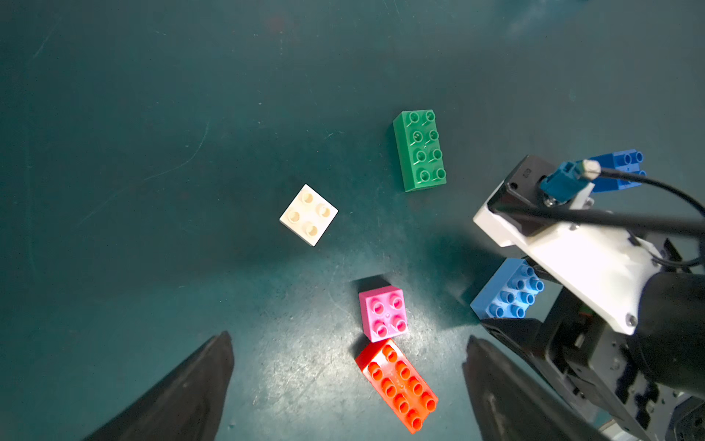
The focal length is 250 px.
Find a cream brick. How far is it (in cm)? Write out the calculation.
Position in the image: (309, 214)
Edge pixels: (295, 233), (322, 197)
Span in pixels = sqrt((322 - 295)**2 + (233 - 197)**2) = 45 px
Actual span ~ 3.2 cm
Distance = focal length * actual span / span in pixels = 250 * 3.2 / 45 = 17.8 cm
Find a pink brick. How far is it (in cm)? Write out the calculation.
Position in the image: (383, 313)
Edge pixels: (362, 317), (406, 309)
Span in pixels = sqrt((406 - 362)**2 + (317 - 309)**2) = 45 px
Actual span ~ 3.5 cm
Distance = focal length * actual span / span in pixels = 250 * 3.5 / 45 = 19.4 cm
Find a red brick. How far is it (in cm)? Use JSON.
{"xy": [396, 384], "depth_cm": 18.8}
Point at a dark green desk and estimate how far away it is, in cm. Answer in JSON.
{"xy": [152, 152], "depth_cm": 17.5}
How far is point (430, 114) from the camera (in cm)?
21.6
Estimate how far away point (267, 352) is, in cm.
18.3
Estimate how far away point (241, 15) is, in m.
0.199
